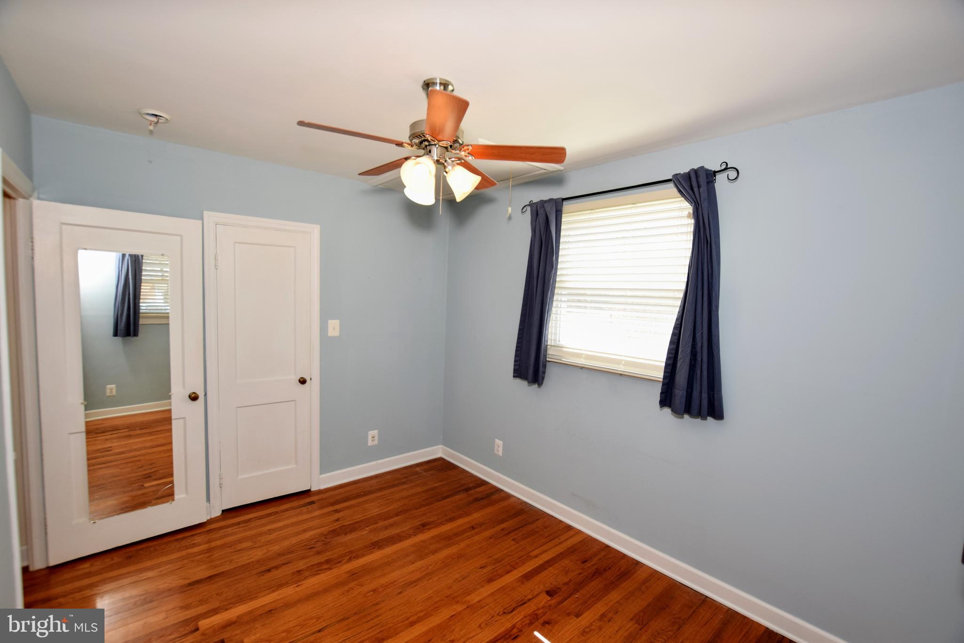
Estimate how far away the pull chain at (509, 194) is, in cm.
330.0
